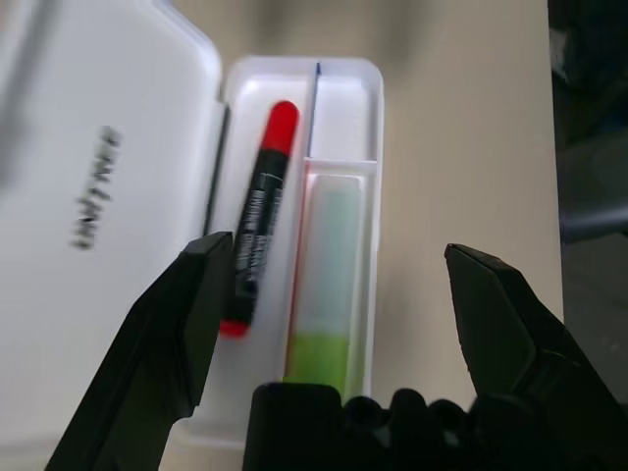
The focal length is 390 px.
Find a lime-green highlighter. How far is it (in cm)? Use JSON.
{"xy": [324, 321], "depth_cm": 17.4}
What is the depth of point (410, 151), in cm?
20.8
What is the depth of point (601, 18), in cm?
98.5
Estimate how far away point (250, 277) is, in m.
0.180
